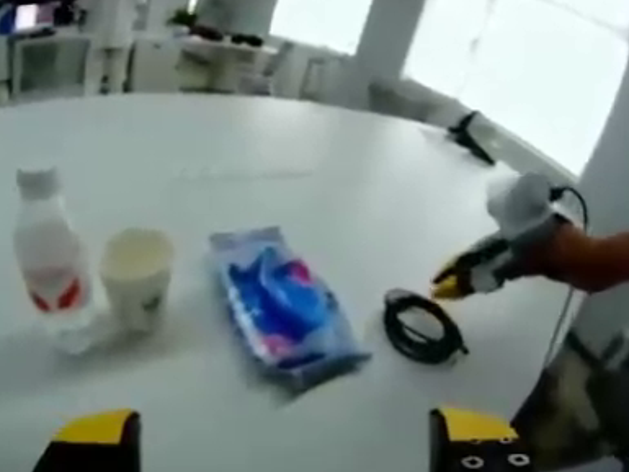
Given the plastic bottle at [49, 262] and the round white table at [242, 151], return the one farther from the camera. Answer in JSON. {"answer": "round white table"}
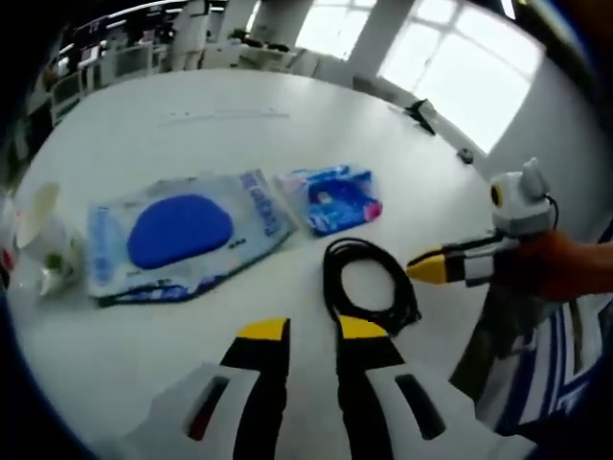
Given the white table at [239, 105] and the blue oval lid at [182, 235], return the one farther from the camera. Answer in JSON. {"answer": "white table"}
